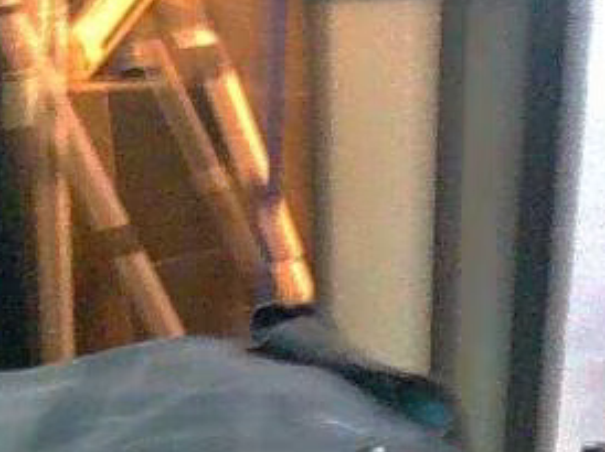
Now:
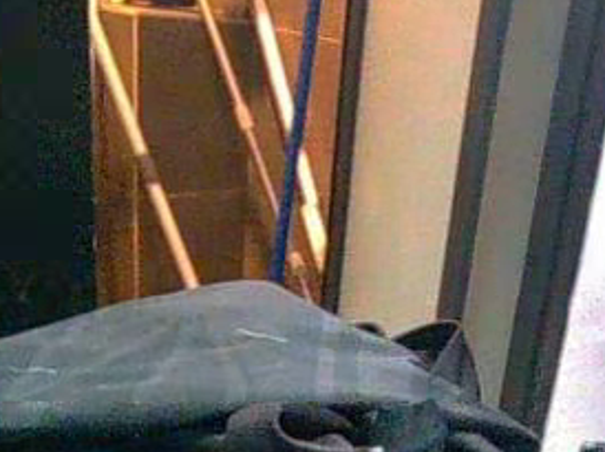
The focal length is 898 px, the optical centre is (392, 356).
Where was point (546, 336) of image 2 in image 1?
[541, 364]
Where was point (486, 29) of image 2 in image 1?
[444, 68]
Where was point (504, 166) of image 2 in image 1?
[478, 200]
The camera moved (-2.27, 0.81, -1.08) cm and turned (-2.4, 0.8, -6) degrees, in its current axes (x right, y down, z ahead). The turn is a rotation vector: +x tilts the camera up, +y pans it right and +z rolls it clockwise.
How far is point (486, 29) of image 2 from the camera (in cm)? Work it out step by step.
Same point in image 1: (444, 68)
Lens distortion: small
With the camera's turn undone = (444, 68) rotated by (2.4, -0.8, 6) degrees = (464, 33)
Disparity in x = 464 - 486 = -22 px
Pixels from centre = 464 - 392 = 72 px
Depth = (focal length * move right - pixels from centre * move ahead) / disparity = (898 * (-2.27) - 72 * (-1.08)) / (-22) = (-2038.46 - (-77.76)) / (-22) = -1960.7 / (-22) = 89.1 cm
